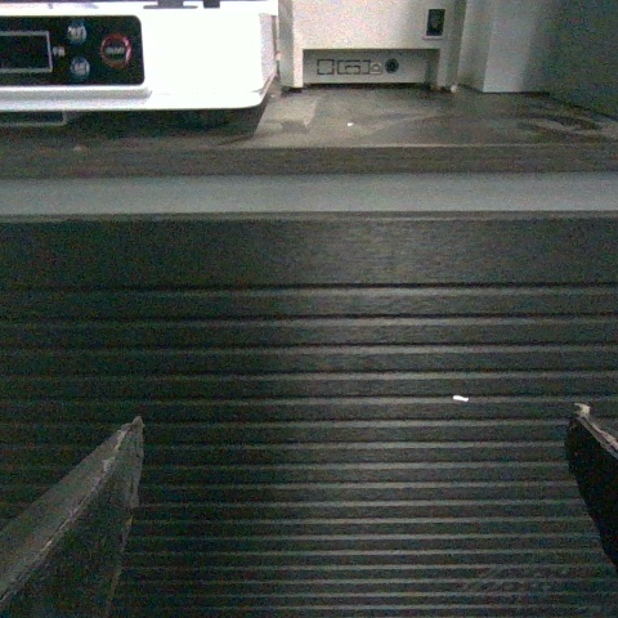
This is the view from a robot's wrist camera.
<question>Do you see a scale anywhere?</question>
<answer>yes</answer>
